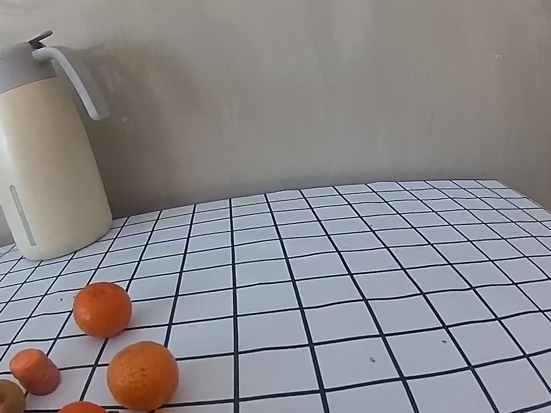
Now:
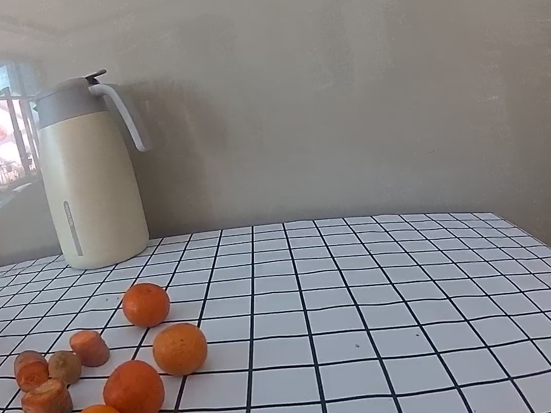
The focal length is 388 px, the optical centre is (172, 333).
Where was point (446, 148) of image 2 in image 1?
[446, 108]
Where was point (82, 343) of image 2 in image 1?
[25, 368]
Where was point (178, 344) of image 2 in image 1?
[137, 375]
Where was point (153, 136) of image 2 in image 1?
[112, 103]
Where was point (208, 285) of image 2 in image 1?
[179, 276]
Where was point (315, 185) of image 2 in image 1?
[300, 150]
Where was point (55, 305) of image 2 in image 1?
[5, 308]
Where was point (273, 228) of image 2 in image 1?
[254, 201]
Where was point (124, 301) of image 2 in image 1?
[76, 306]
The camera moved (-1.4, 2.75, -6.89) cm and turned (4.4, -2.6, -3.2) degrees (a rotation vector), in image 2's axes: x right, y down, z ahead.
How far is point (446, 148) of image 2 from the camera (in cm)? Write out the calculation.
Same point in image 1: (446, 108)
Lens distortion: too large to triangulate
Depth by eye ~ 44.9 cm
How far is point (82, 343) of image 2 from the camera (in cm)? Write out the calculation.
Same point in image 1: (25, 368)
Lens distortion: too large to triangulate
Depth by eye ~ 30.6 cm
